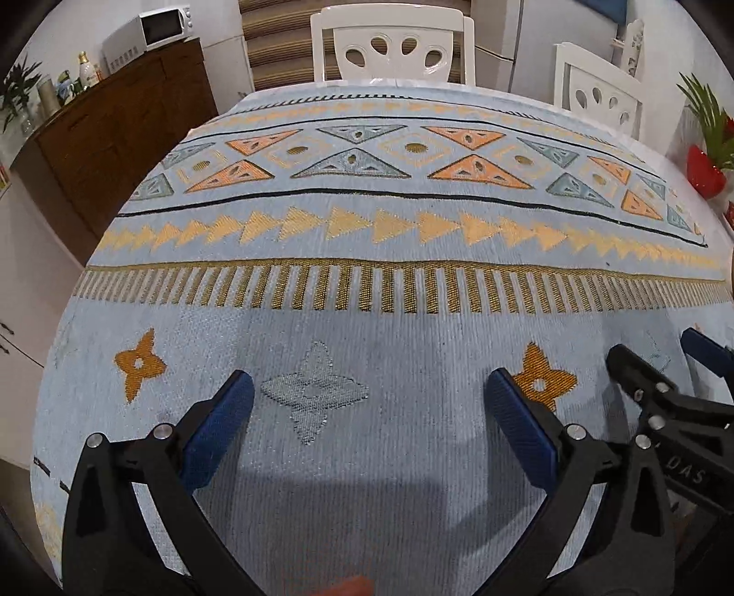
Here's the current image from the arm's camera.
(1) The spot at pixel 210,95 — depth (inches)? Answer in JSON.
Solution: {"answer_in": 46.0}
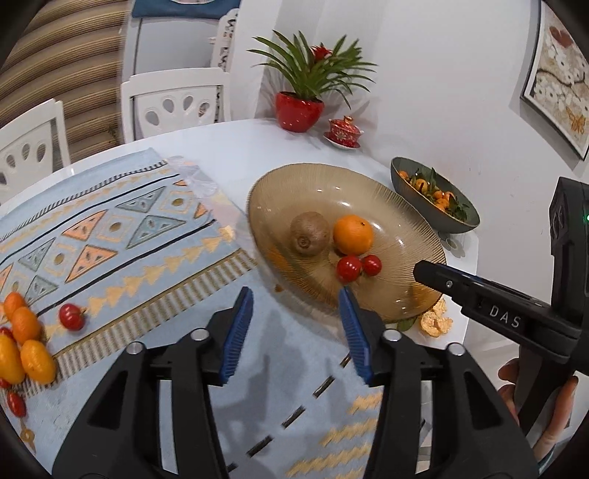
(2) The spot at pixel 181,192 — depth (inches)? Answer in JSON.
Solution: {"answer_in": 12.1}
